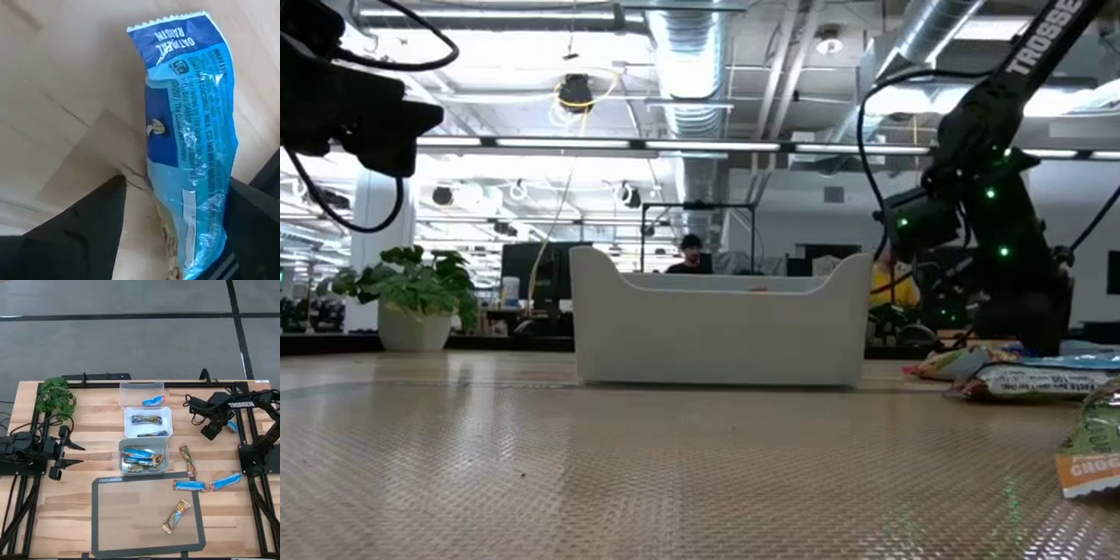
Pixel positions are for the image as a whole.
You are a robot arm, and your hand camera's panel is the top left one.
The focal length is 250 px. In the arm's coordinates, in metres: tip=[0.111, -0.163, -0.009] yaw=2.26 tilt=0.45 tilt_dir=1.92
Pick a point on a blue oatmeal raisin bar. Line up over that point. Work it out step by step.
Blue oatmeal raisin bar: at (190, 140)
Where the gripper would land: (171, 183)
Gap right in the picture: about -0.005 m (as if seen from straight overhead; perspective puts the point's pixel right of the landing spot)
Gap up in the picture: about 0.031 m
Picture right, in the arm's axes = (cos(yaw), sin(yaw)) = (cos(2.26), sin(2.26)) = (-0.636, 0.772)
Picture up, in the arm's axes = (-sin(yaw), cos(yaw)) = (-0.772, -0.636)
Move = gap right * picture right + gap up * picture up = -0.005 * (-0.636, 0.772) + 0.031 * (-0.772, -0.636) = (-0.021, -0.024) m
Target = tip + move = (0.111, -0.163) + (-0.021, -0.024) = (0.090, -0.187) m
Distance to move = sqrt((-0.021)^2 + (-0.024)^2) = 0.032 m
Lined up before moving (within 0.02 m)? 0.032 >= 0.02, so no
